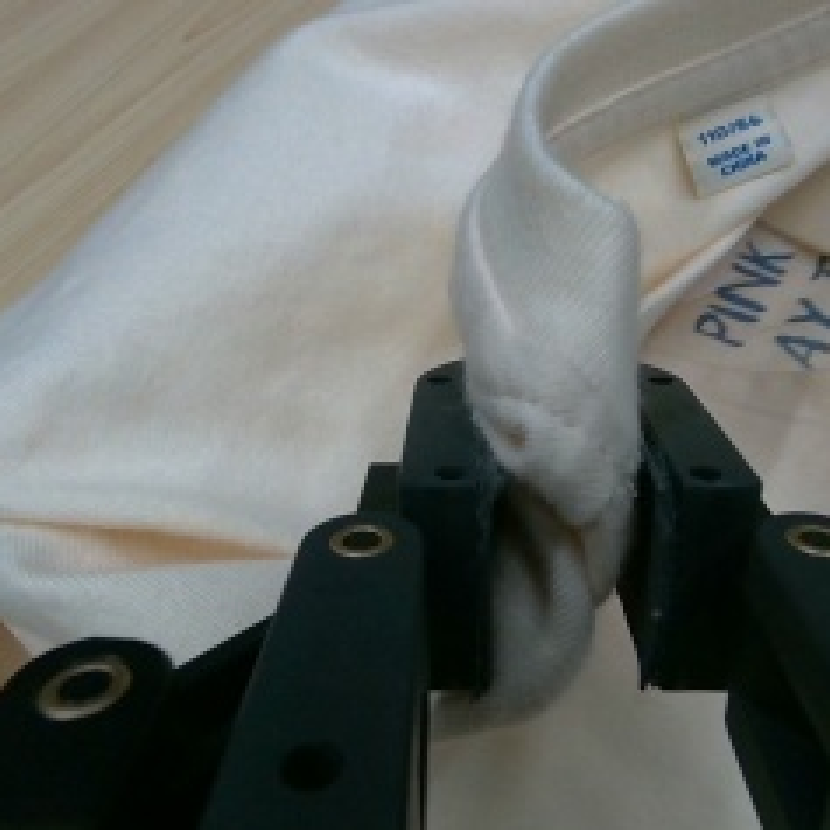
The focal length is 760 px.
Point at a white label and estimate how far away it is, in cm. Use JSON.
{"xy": [733, 138], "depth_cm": 10.5}
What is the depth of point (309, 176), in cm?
12.4
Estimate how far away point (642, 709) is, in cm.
10.6
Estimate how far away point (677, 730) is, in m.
0.104
